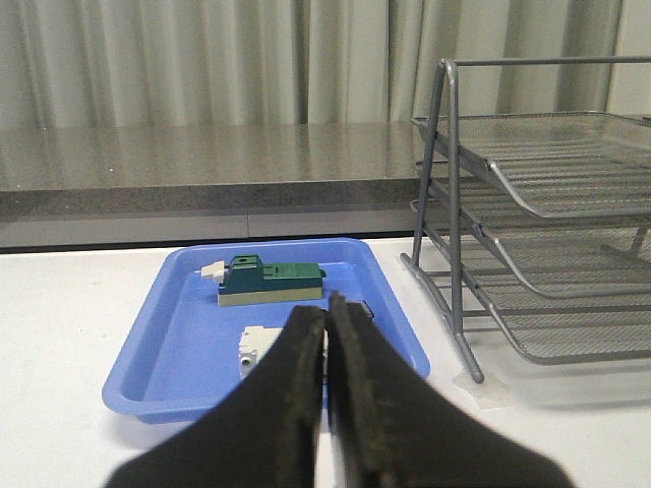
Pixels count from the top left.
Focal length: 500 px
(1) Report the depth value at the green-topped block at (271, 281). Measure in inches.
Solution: 22.4 inches
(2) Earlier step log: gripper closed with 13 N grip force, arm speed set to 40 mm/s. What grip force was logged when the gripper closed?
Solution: The logged grip force was 13 N.
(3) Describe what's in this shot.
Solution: A blue tray holding a dark green and beige item and some white pieces sits on a white surface next to a grey mesh rack, with a blurry dark gripper in the foreground and a curtain behind.
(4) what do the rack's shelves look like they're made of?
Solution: Grey metal mesh
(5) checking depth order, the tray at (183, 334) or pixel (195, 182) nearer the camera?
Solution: The tray at (183, 334)
